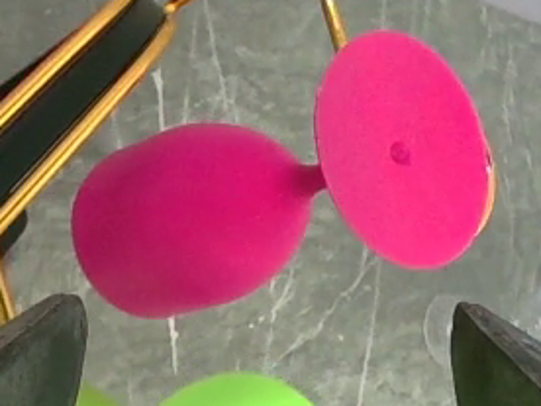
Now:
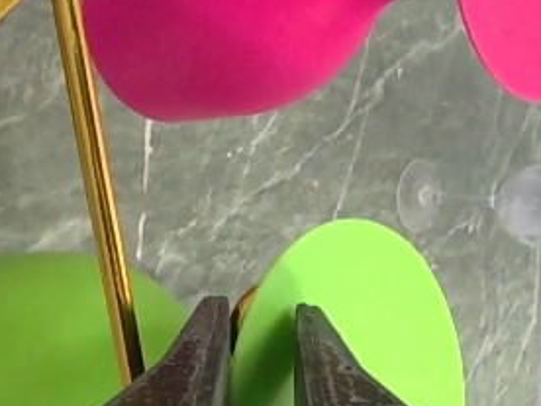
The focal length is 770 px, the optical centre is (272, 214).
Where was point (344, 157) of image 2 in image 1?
[364, 308]
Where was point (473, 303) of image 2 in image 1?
out of view
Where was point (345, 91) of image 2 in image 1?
[354, 247]
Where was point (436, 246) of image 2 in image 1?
hidden
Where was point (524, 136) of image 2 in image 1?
out of view
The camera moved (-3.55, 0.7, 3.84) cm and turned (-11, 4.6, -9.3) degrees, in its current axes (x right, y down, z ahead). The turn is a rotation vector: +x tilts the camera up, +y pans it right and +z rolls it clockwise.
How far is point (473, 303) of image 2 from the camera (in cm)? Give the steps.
Same point in image 1: out of view, so can't triangulate
Estimated depth ≈ 78.9 cm
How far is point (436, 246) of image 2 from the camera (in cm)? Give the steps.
Same point in image 1: hidden, so can't triangulate
Estimated depth ≈ 72.7 cm
